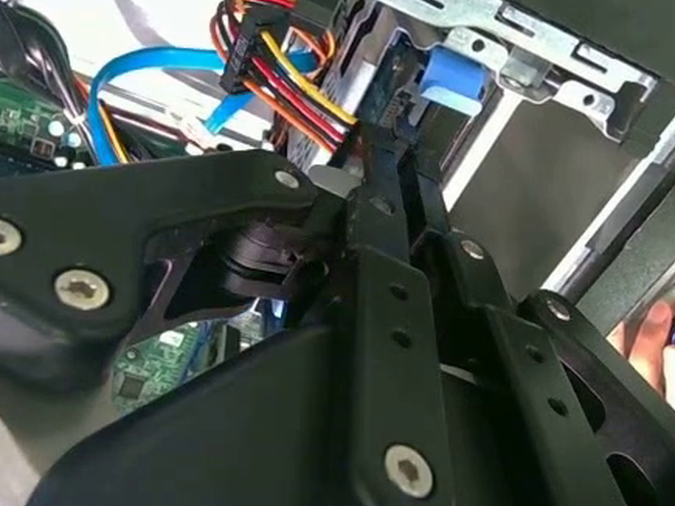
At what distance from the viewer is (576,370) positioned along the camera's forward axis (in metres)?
0.111

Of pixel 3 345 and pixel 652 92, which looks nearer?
pixel 3 345

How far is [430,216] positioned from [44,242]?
0.261 ft

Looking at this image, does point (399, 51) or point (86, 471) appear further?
point (399, 51)

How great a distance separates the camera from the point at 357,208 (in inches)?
4.49

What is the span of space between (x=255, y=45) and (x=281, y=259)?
0.073 metres

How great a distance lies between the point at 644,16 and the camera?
0.448ft

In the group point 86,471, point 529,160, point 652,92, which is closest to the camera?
point 86,471

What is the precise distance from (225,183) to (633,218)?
125 millimetres

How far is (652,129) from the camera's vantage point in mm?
156

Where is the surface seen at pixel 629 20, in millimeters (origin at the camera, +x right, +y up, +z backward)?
(68, 54, -137)

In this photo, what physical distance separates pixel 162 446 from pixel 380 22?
14.5 cm

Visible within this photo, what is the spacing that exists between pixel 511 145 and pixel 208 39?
15.8 cm

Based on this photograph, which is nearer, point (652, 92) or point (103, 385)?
point (103, 385)

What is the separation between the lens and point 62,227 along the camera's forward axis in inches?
3.00

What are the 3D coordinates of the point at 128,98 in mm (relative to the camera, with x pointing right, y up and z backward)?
(-107, 79, -312)

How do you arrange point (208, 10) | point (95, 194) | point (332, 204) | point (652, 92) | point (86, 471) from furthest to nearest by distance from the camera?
1. point (208, 10)
2. point (652, 92)
3. point (332, 204)
4. point (95, 194)
5. point (86, 471)

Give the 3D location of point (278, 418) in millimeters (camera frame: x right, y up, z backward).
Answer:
(-7, -19, -73)

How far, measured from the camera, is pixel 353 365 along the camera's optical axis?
7.7cm

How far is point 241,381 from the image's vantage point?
0.248 ft

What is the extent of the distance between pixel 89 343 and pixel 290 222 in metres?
0.049

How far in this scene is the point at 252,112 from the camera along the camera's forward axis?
1.039 ft

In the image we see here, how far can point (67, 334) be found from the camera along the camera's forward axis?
6.6 cm
